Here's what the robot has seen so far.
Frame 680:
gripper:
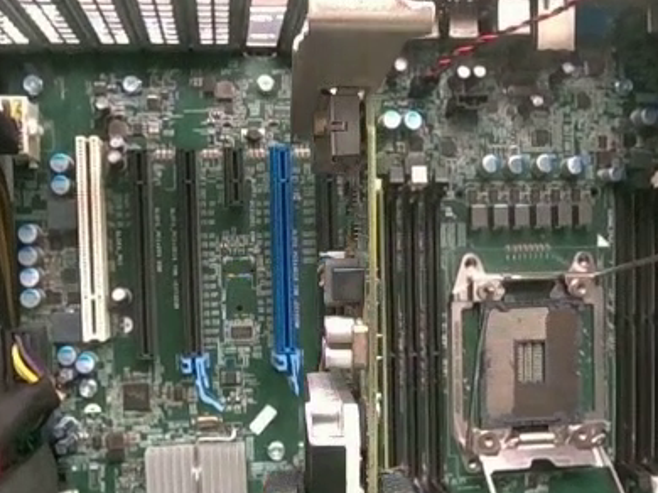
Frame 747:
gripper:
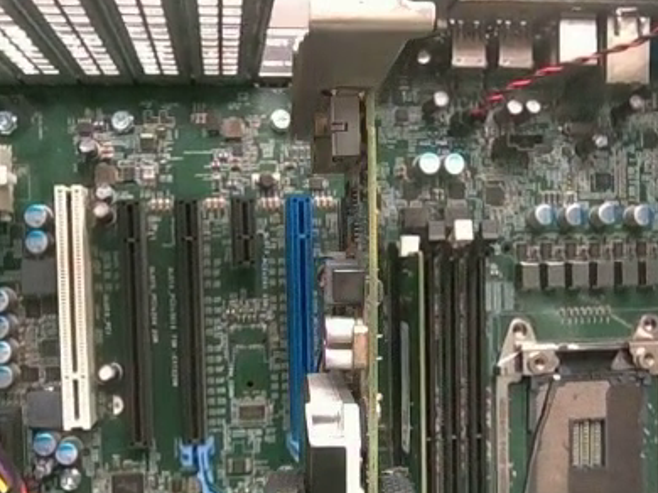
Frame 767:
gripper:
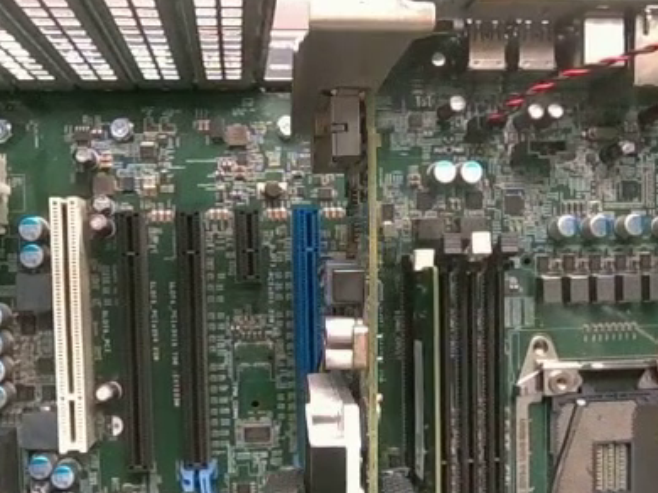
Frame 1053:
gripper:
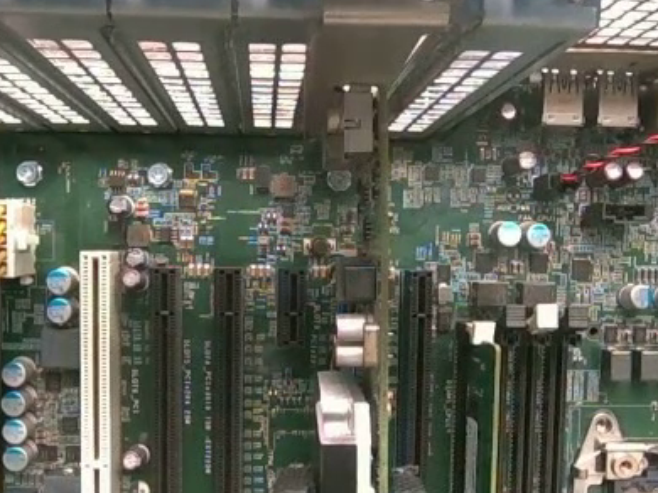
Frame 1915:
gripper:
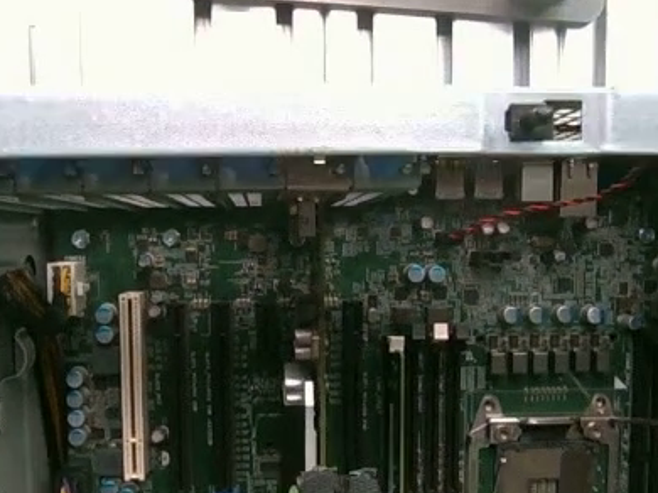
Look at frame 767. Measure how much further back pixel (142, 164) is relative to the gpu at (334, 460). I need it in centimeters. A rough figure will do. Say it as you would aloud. eleven centimetres
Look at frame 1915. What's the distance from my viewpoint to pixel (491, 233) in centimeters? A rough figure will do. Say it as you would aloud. thirty-two centimetres
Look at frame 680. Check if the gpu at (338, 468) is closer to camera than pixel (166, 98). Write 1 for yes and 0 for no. 1
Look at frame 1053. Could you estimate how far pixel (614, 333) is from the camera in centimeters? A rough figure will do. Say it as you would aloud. twenty-three centimetres
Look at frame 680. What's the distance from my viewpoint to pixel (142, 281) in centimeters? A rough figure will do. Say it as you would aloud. twenty-eight centimetres
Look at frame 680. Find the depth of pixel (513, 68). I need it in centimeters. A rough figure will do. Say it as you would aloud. thirty-two centimetres
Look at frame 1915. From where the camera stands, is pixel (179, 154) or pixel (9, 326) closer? pixel (179, 154)
